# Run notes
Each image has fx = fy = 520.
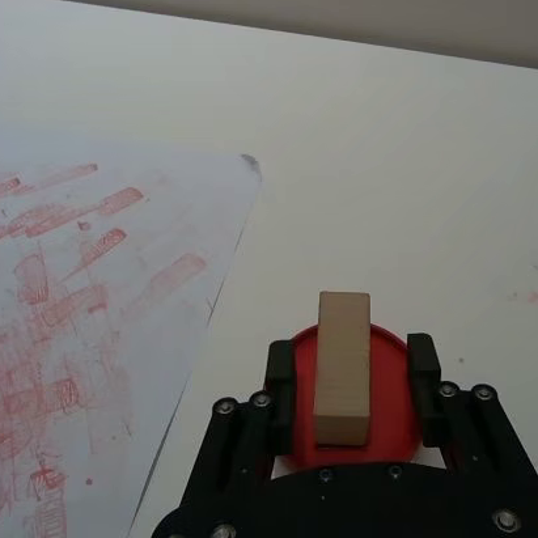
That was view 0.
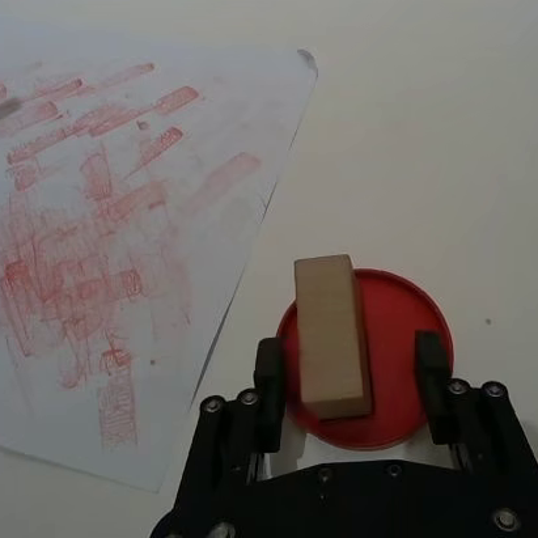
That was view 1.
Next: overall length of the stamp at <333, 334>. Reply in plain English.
Measured along its longest side, the stamp at <333, 334> is about 4.9 cm.

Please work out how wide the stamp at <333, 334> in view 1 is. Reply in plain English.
From the image, the width of the stamp at <333, 334> in view 1 is estimated at 1.9 cm.

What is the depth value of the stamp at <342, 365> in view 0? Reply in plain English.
By my estimate, the stamp at <342, 365> in view 0 is 14.6 cm from the camera.

